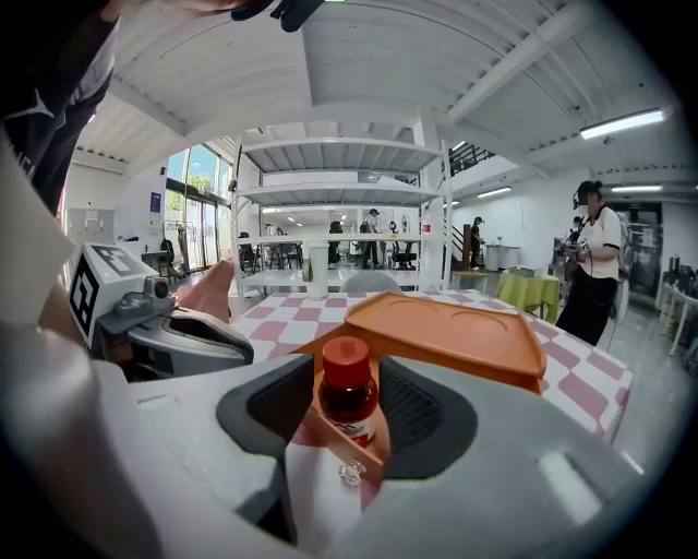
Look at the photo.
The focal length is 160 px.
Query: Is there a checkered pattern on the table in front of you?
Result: Yes, the table is covered in a checkered pattern.
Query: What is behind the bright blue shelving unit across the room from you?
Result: The shelving unit is white or light grey rather than bright blue, and behind it are people and furniture in the rest of the room.
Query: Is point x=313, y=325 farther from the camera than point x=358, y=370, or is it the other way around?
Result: point x=313, y=325
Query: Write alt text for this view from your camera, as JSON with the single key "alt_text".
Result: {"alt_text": "Wide-angle view of a gripper around a small bottle with a red cap, above a checkered table with an orange container, with metal shelves and people in a bright room behind."}
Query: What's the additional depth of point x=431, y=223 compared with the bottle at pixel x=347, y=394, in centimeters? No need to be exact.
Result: 157 cm
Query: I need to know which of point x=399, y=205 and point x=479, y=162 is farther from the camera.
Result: point x=479, y=162
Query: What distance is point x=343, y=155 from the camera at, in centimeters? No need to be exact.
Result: 144 cm
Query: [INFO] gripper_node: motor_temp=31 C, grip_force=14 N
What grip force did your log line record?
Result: The log line recorded a grip force of 14 N.
